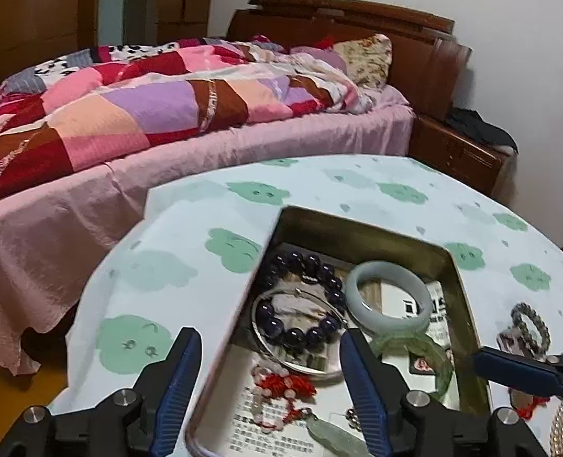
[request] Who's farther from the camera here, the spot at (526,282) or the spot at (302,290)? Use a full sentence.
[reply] Of the spot at (526,282) and the spot at (302,290), the one farther from the camera is the spot at (526,282).
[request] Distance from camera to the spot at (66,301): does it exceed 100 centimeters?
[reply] No.
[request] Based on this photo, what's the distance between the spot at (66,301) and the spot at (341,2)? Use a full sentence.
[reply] The spot at (341,2) lies at a distance from the spot at (66,301) of about 228.5 centimeters.
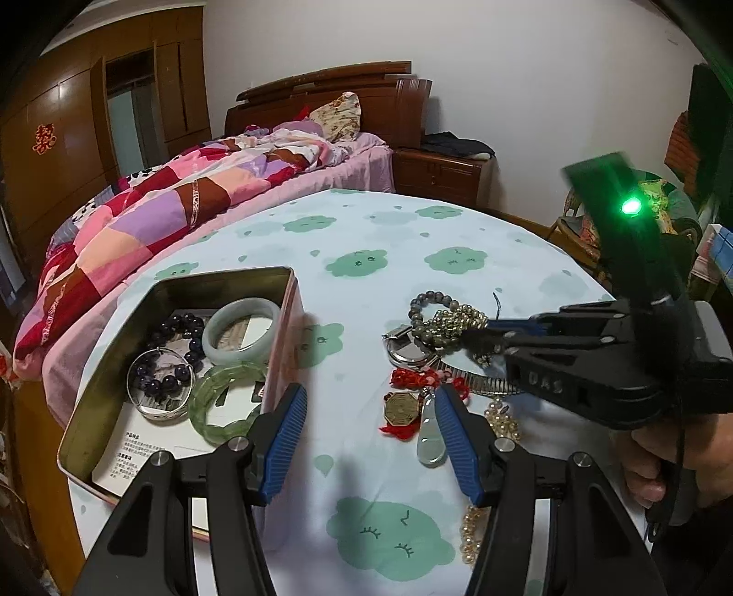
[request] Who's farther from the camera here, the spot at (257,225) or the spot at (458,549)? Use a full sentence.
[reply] Of the spot at (257,225) and the spot at (458,549), the one farther from the camera is the spot at (257,225).
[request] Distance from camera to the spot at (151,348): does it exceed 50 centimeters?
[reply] No.
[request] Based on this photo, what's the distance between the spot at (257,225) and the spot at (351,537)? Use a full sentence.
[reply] The spot at (351,537) lies at a distance from the spot at (257,225) of about 38.3 centimeters.
